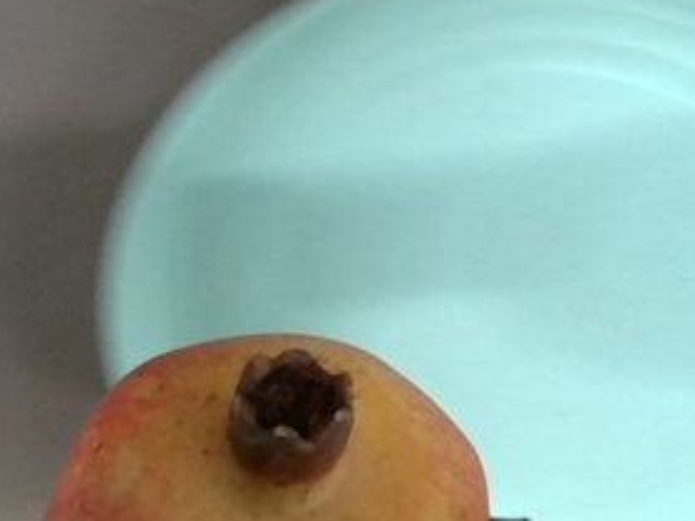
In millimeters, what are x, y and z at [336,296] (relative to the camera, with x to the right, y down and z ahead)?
(-3, 10, 271)

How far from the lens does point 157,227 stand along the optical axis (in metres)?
0.25

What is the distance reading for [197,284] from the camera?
26.7 cm

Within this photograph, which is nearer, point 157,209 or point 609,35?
point 609,35

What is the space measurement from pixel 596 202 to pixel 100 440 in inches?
6.02

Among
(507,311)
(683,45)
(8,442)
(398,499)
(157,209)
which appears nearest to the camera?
(398,499)

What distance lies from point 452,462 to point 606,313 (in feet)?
0.43

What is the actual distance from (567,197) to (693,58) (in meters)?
0.05

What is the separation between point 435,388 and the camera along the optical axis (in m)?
0.28

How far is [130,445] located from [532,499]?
19.0 cm

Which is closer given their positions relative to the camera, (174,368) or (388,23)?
(174,368)

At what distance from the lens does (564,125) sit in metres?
0.24

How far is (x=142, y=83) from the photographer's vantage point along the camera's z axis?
251 millimetres

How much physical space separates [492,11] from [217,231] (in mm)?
93

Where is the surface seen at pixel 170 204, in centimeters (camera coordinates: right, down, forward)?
(-4.7, -1.5, 25.0)

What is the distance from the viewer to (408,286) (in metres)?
0.27

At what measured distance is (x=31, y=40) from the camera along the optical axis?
247 millimetres

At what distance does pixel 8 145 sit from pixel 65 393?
0.09m

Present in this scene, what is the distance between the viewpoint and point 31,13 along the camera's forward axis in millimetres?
243

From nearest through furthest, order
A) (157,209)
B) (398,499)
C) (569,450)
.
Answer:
1. (398,499)
2. (157,209)
3. (569,450)

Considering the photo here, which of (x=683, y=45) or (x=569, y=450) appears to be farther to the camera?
(x=569, y=450)

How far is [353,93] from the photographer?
0.24 m

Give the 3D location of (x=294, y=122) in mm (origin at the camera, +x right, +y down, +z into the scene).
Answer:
(-14, -35, 243)
